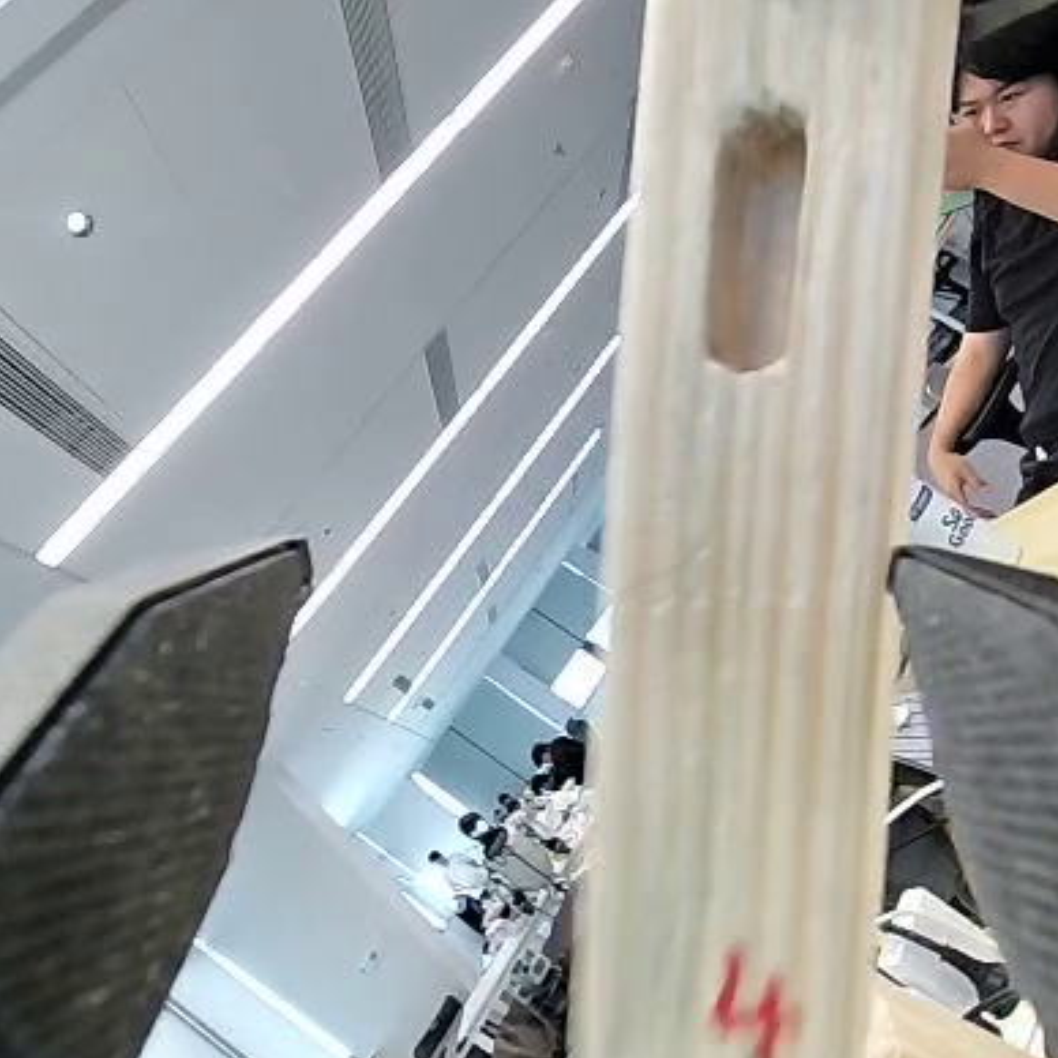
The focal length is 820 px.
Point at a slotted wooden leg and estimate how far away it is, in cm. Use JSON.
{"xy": [783, 549], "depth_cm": 10.2}
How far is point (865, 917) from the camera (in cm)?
10.1
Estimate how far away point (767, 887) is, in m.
0.098
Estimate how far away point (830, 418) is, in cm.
10.4
